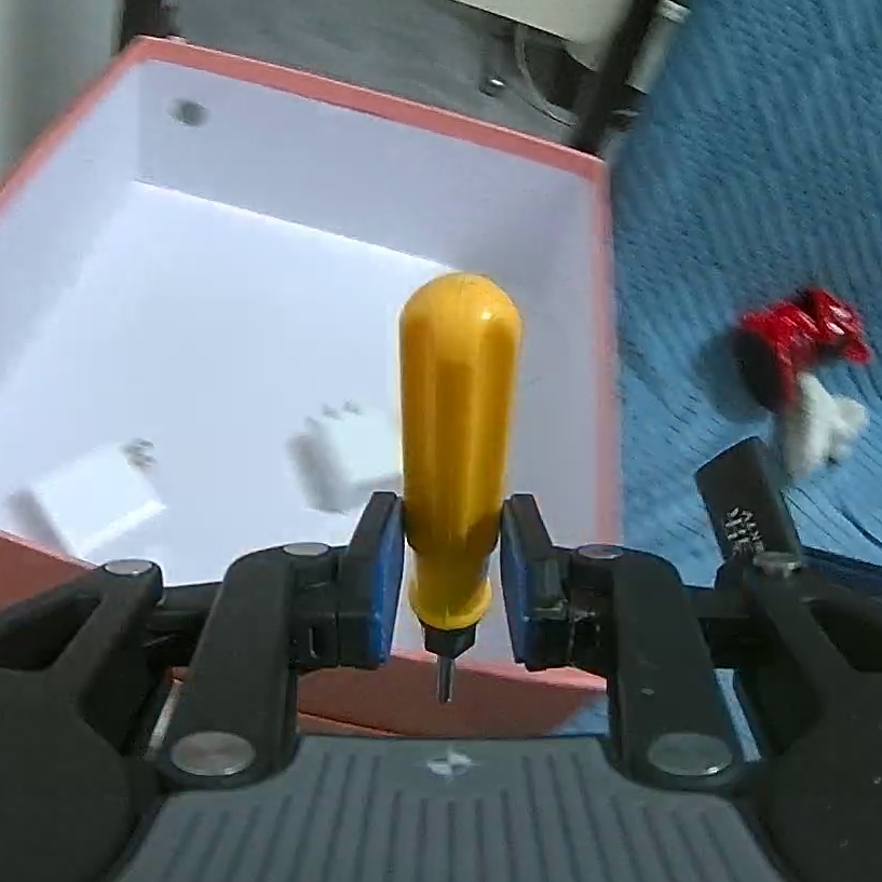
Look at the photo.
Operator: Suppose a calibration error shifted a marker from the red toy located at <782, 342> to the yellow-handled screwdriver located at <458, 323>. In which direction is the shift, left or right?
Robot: Left.
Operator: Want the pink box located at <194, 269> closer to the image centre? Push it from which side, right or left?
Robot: Left.
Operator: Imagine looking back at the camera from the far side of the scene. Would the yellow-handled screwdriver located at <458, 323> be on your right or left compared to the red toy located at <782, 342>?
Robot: Right.
